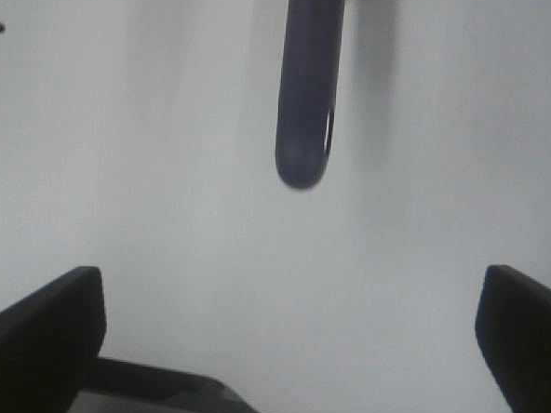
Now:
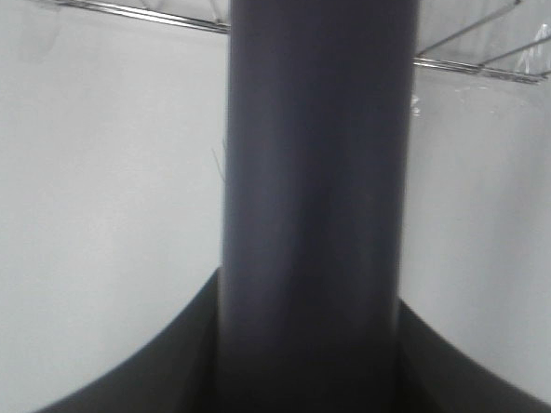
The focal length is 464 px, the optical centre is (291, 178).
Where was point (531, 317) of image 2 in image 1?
[539, 76]
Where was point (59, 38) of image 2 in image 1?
out of view
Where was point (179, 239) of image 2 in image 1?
[234, 28]
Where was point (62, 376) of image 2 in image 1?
[154, 141]
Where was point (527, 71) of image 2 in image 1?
out of view
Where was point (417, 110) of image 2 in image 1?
out of view
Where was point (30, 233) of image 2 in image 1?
[129, 30]
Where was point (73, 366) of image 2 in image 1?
[162, 133]
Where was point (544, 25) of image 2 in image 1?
out of view
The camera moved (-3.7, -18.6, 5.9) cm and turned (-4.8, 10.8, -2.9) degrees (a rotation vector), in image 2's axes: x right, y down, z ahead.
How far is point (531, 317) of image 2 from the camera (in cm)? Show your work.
In image 1: (539, 76)
Lens distortion: small
Without the rotation = (539, 76) rotated by (4.8, -10.8, 2.9) degrees = (445, 54)
Shift in y = 54 - 317 = -263 px
Pixels from centre = 54 - 178 = -124 px
Depth = (focal length × move down - pixels from centre × move ahead) / shift = (464 × (-18.6) - (-124) × 5.9) / (-263) = (-8630.4 - (-731.6)) / (-263) = -7898.8 / (-263) = 30.0 cm
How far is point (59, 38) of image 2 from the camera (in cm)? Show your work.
In image 1: out of view, so can't triangulate
Depth by eye ≈ 25.6 cm
